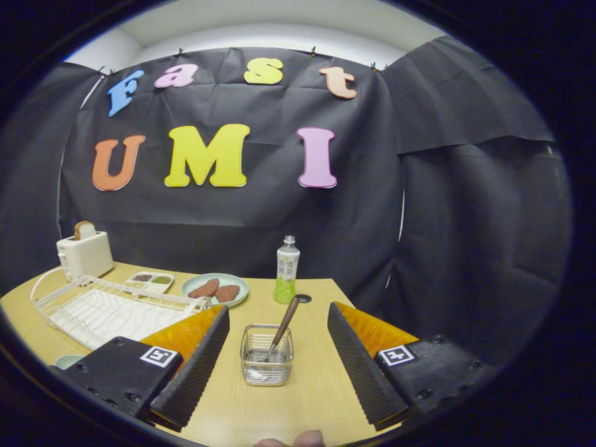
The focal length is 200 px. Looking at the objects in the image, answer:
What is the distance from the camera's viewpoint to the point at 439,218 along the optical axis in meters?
0.632

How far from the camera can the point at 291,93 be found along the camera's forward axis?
0.751 metres

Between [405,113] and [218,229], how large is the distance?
1097 millimetres

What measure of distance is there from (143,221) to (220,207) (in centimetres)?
36.7

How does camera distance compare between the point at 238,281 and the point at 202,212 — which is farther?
the point at 202,212

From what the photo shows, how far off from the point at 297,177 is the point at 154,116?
2.505ft

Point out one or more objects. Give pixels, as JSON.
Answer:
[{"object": "wooden worktop", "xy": [311, 398]}]

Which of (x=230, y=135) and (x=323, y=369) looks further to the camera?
(x=230, y=135)

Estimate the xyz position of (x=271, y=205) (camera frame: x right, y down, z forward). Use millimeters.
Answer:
(-105, -82, 799)

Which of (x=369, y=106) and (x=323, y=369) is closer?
(x=323, y=369)

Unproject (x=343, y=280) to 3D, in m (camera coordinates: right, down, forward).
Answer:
(0.219, 0.308, 0.905)

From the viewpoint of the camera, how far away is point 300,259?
2.823ft

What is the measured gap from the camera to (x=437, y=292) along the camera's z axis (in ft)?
1.898

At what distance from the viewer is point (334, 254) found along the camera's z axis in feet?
2.903

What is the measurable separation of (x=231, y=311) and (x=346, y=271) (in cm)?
60.8

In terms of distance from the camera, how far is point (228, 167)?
2.458 feet

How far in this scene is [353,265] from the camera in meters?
0.901

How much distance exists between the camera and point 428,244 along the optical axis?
0.681 m
